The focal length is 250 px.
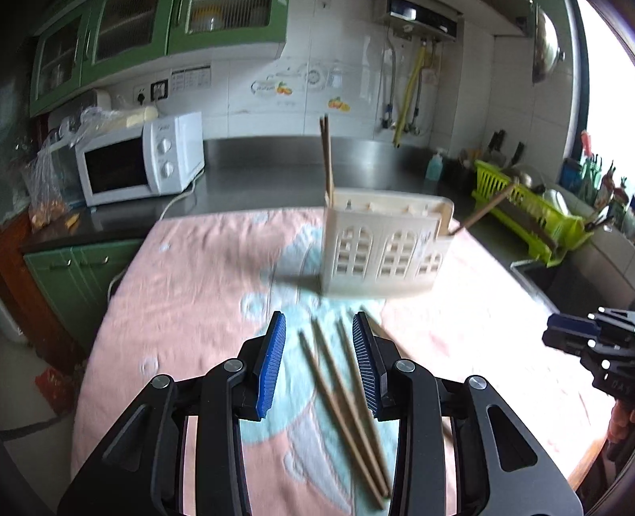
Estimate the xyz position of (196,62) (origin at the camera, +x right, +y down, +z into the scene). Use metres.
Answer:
(-0.494, -0.795, 0.672)

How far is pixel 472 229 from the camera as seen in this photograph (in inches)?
25.18

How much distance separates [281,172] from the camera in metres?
0.893

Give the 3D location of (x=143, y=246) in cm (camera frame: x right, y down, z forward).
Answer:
(-36.7, -2.4, 42.5)

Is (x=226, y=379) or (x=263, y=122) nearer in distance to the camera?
(x=226, y=379)

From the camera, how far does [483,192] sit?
72.6 cm

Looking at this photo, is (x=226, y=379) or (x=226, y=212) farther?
(x=226, y=212)

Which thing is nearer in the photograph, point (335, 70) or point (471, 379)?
point (471, 379)

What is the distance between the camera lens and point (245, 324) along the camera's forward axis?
30.5cm

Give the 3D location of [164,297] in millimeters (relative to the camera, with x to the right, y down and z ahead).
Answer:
(-234, 61, 323)

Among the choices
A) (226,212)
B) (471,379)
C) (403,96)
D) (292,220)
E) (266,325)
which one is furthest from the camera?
(403,96)

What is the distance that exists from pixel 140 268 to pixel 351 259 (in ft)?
1.224

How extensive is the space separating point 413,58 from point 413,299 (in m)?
1.131

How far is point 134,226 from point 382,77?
1.119 meters

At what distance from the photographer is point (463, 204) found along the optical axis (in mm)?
811

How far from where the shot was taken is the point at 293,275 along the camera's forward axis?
15.61 inches

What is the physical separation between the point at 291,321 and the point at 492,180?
811 millimetres

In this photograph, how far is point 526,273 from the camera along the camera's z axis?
1.559 ft

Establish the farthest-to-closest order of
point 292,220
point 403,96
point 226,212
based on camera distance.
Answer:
point 403,96
point 226,212
point 292,220

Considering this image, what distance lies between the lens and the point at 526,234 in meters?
0.551

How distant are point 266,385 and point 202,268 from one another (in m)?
0.361

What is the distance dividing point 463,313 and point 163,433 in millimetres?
407

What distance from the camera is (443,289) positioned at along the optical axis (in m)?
0.386
